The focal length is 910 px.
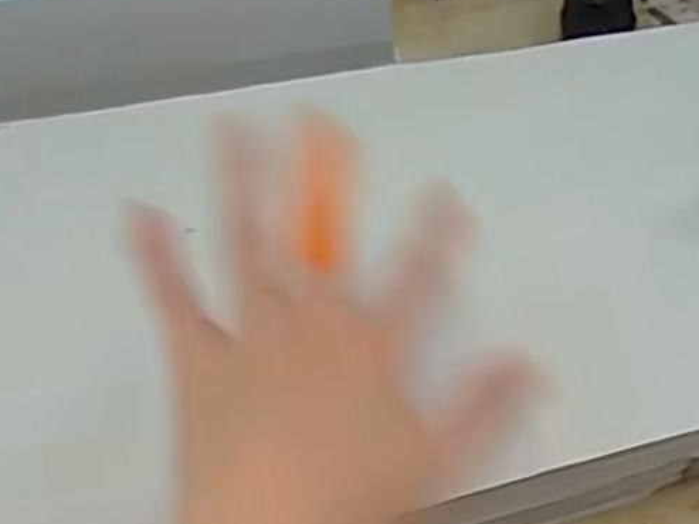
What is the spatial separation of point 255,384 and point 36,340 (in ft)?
0.521

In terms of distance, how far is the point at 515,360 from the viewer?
322 millimetres

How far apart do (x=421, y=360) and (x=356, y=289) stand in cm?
3.4

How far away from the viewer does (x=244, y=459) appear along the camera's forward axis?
29.1cm

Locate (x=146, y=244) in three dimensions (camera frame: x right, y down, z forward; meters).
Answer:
(-0.071, -0.006, 0.345)

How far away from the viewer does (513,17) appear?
680 mm

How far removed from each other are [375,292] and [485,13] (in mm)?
429

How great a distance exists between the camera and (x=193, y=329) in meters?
0.321

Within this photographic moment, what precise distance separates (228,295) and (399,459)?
0.272 feet

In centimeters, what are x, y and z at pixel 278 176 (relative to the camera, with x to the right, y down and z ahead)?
(-2.5, -3.2, 34.9)

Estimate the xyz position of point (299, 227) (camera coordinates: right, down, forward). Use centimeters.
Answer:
(-1.7, -1.2, 33.9)

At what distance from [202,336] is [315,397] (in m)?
0.045

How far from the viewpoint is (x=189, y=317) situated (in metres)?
0.325

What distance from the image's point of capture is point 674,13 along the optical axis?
70.9 centimetres

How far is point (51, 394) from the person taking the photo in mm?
418

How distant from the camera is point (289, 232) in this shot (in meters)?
0.338

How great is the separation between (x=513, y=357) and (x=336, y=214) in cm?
8.4

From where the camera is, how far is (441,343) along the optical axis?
0.319 metres
